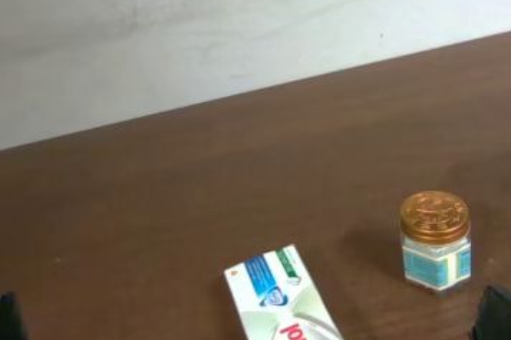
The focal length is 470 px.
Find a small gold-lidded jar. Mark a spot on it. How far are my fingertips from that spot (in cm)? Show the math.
Where the fingertips would meet: pixel (249, 314), depth ≈ 9.5 cm
Small gold-lidded jar: pixel (432, 211), depth ≈ 27.7 cm
Forward = object depth − fingertip depth = 27.7 − 9.5 = 18.2 cm
Right of the fingertips ≈ 10.8 cm
Down from the fingertips ≈ 0.3 cm
Distance = √(forward² + right² + down²) = √(18.2² + 10.8² + 0.3²) = 21.2 cm
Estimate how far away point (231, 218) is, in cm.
40.8
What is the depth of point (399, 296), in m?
0.297
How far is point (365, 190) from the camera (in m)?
0.396
